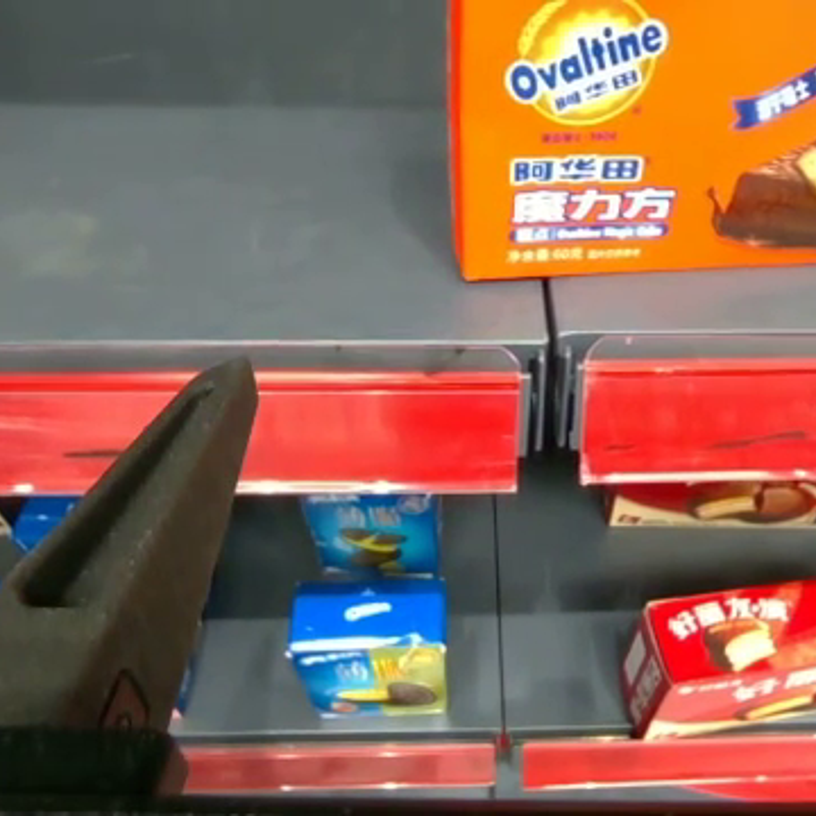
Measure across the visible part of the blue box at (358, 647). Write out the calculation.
Physical size ≈ 9.3 cm
Edges: (288, 649), (442, 645)
Apparent size = √((442 - 288)² + (649 - 645)²) = 154 px
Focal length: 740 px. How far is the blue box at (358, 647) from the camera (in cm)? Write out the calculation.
Distance = focal length × physical size / apparent size = 740 × 9.3 / 154 = 44.7 cm
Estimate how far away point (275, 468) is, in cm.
23.2
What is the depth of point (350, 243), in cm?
25.5
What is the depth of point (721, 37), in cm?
18.8
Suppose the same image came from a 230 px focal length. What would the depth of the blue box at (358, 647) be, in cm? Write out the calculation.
Distance = focal length × physical size / apparent size = 230 × 9.3 / 154 = 13.9 cm
